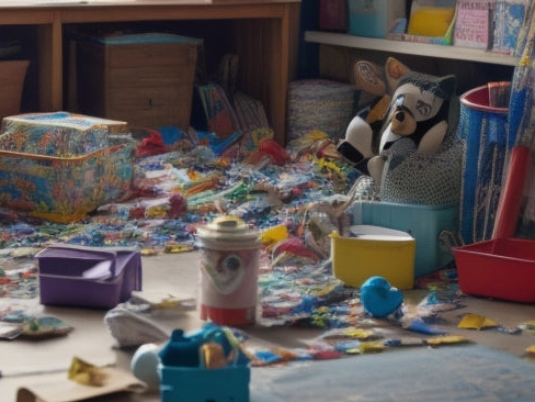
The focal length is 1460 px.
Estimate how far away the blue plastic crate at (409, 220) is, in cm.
439.1
